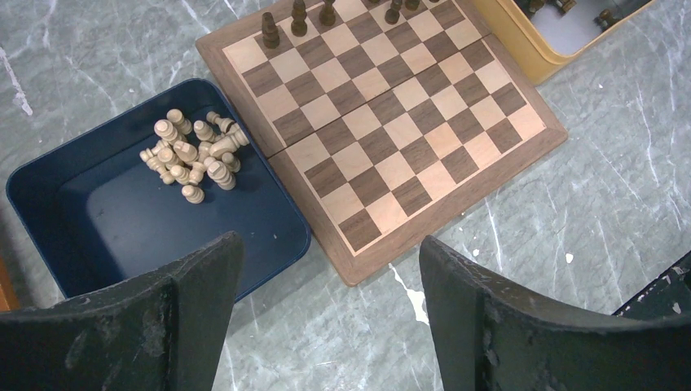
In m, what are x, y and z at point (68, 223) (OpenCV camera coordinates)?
(-0.257, 0.024, 0.323)

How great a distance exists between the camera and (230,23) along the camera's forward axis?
0.382 metres

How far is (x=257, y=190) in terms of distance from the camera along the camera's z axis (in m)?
0.350

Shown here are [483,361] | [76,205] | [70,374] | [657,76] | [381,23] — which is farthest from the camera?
[657,76]

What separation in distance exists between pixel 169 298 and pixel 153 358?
14 millimetres

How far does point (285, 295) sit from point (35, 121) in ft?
0.974

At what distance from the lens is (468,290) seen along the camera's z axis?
0.293ft

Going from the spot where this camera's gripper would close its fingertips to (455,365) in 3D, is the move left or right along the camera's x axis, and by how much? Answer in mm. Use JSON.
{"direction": "right", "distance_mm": 38}

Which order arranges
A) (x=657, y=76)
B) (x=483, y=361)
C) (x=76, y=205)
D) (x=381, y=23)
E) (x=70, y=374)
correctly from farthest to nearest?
1. (x=657, y=76)
2. (x=381, y=23)
3. (x=76, y=205)
4. (x=483, y=361)
5. (x=70, y=374)

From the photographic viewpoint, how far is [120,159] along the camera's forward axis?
0.339 m

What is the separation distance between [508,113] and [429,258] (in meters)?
0.304

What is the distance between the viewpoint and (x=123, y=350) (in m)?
0.070

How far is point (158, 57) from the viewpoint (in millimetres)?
366

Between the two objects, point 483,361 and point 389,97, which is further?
point 389,97

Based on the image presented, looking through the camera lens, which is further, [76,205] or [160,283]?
[76,205]

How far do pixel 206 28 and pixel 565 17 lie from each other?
1.421 feet

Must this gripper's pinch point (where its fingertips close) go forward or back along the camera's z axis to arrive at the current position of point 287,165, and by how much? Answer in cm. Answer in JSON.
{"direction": "forward", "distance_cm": 18.5}

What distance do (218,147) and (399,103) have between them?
183mm

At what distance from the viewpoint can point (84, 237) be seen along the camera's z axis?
0.324m

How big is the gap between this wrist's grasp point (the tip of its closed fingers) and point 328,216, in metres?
0.181

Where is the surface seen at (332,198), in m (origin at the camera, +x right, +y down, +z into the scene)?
(-0.012, 0.001, 0.334)

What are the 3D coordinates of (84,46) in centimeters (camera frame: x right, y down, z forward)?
(-26.9, -15.6, 35.9)

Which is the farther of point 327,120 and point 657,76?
point 657,76

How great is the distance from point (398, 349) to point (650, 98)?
433 millimetres

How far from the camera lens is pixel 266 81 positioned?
13.71 inches

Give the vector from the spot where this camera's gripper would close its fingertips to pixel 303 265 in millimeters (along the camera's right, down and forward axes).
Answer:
(-34, 49, 194)

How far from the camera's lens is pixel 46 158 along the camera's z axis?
0.930ft
